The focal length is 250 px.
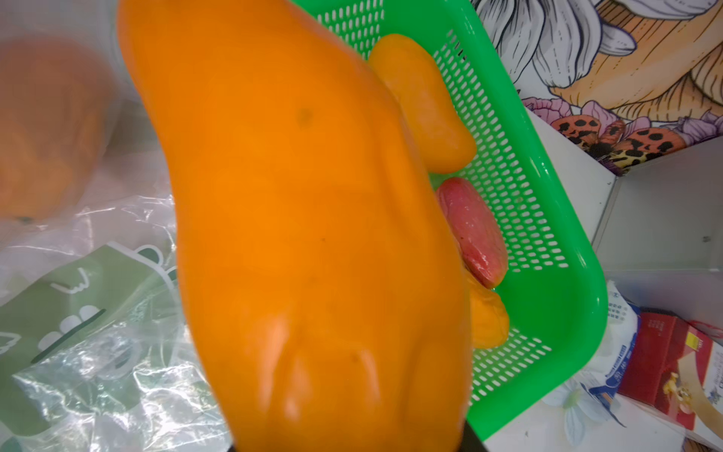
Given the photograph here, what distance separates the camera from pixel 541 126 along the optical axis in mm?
352

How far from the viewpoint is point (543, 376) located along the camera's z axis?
208mm

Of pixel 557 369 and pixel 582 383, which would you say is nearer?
pixel 557 369

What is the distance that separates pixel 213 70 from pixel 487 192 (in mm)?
286

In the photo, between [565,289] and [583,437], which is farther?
[583,437]

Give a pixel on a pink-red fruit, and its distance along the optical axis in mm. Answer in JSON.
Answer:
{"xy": [473, 230], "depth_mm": 264}

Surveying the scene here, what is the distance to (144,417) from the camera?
239 millimetres

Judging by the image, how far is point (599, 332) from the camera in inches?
8.55

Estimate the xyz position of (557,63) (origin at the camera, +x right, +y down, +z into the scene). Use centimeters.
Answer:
(24.3, -19.3, 30.4)

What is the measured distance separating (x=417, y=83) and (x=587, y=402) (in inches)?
16.12

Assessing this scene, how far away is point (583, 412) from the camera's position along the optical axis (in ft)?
1.02

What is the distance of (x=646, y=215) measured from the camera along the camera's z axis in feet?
0.97

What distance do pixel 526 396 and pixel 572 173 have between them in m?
0.30

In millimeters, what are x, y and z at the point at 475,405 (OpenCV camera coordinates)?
(95, 123, 199)

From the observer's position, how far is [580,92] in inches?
12.43

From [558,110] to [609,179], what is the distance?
11.8 cm

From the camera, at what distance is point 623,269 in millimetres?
290

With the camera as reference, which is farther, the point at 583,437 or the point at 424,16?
the point at 583,437
